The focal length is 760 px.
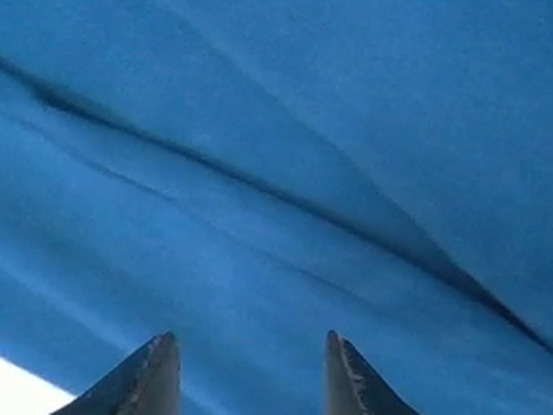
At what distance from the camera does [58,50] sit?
17.0cm

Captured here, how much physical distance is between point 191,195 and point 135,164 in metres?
0.015

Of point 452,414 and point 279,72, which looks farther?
point 452,414

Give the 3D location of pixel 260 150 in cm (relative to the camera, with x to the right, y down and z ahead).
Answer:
(-0.4, -1.3, 17.7)

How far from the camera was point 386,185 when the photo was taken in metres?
0.173

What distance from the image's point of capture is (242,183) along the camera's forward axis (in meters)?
0.180

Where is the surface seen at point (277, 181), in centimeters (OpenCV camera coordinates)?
(0.0, -0.6, 18.0)

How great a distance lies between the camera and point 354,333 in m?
0.194

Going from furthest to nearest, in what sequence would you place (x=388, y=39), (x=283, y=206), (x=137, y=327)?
(x=137, y=327), (x=283, y=206), (x=388, y=39)

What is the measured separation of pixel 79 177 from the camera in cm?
18.2

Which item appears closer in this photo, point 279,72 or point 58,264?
point 279,72

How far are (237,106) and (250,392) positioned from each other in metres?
0.083

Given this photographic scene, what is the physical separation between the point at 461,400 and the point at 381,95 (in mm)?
89

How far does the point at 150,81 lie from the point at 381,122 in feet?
0.171

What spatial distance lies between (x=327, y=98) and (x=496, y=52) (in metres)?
0.036

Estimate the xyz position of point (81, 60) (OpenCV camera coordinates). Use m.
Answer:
(-0.044, -0.033, 0.171)

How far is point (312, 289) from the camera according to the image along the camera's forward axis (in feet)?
0.621

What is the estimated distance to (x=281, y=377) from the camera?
0.670 feet

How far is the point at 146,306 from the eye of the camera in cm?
19.9

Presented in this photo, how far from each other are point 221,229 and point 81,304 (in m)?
0.047

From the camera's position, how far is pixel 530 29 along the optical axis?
155 millimetres

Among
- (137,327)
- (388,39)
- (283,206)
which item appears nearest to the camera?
(388,39)

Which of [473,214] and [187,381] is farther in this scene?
[187,381]
